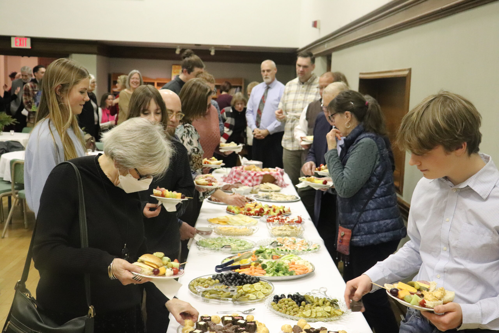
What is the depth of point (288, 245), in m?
2.477
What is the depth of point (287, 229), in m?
2.684
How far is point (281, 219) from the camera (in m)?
2.951
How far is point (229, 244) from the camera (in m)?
2.443
